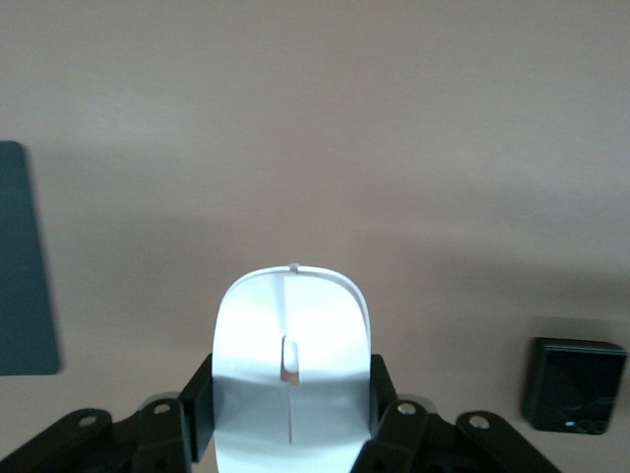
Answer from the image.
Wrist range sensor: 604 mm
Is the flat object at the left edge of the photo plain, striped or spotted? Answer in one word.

Plain

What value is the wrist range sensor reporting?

The wrist range sensor is reporting 604 mm.

At what distance from the camera does point (461, 40) appear, in centimeters?

29.1 cm

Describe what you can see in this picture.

A white computer mouse sits between two black gripper fingers at the bottom of the view, over a plain pale surface. A flat dark green object with rounded corners is partly in view on the left, and a small shiny black object lies on the right.

Is point (416, 257) or the white mouse at (292, 326) the nearer one?

The white mouse at (292, 326)

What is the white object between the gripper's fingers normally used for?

Moving a computer's cursor and clicking

